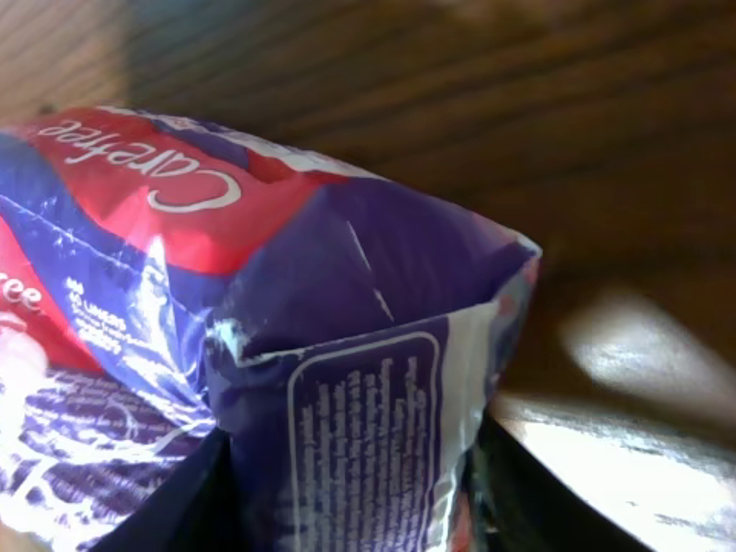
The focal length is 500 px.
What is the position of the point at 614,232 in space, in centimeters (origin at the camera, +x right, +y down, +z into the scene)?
(3.9, -0.7, 8.1)

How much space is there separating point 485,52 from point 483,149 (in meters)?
0.016

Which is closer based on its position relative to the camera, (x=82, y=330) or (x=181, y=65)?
(x=82, y=330)

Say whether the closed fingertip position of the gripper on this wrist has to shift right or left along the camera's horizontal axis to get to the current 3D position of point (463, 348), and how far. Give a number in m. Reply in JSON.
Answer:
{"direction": "right", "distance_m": 0.018}

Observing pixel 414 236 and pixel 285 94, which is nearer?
pixel 414 236

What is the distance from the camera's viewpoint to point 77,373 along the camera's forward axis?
9.9cm

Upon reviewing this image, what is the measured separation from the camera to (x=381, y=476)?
7.2 cm

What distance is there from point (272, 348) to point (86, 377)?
58 millimetres

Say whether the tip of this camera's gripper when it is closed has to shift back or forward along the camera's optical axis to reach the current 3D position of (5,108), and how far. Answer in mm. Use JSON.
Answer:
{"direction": "forward", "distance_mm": 90}

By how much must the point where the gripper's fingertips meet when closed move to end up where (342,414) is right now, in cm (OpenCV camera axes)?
(0.2, -1.6, -2.8)

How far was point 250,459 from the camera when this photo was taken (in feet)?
0.222

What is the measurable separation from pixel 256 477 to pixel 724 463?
7.5 centimetres

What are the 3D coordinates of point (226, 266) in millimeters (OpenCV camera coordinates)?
(-20, -1, 70)

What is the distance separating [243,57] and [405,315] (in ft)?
0.255

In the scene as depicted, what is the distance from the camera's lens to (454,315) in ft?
0.223

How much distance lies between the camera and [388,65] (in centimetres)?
9.2

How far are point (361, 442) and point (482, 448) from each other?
22mm

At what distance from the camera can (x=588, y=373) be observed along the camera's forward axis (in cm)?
9.1

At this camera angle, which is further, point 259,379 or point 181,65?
point 181,65

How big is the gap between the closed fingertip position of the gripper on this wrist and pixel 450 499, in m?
0.023

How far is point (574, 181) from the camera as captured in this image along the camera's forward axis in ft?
0.267

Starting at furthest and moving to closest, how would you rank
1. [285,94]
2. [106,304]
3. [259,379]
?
[285,94] → [106,304] → [259,379]

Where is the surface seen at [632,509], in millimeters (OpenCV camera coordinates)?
(49, 44, 95)

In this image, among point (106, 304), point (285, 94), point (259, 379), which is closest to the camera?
point (259, 379)

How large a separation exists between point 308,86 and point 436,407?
7.0 centimetres

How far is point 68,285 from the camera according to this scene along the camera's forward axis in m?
0.090

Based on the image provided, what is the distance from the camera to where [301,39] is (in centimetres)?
10.1
